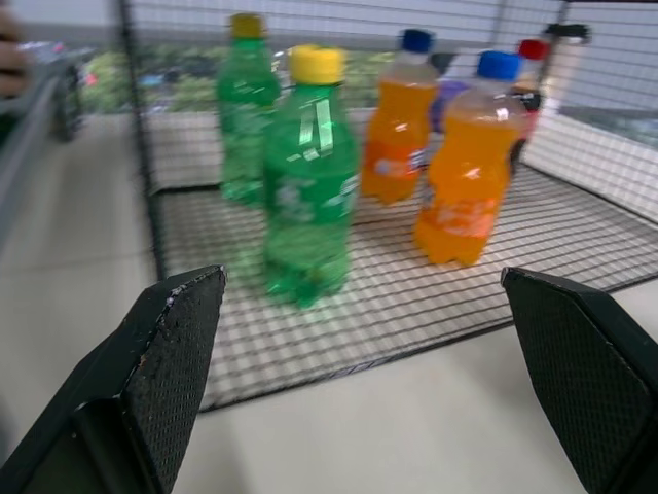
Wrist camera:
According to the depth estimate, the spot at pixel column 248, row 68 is 13 inches from the camera.
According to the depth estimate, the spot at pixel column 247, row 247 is 13 inches from the camera.
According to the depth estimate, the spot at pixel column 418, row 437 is 8 inches from the camera.
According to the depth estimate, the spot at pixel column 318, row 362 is 9 inches from the camera.
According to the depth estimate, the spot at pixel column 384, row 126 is 14 inches from the camera.
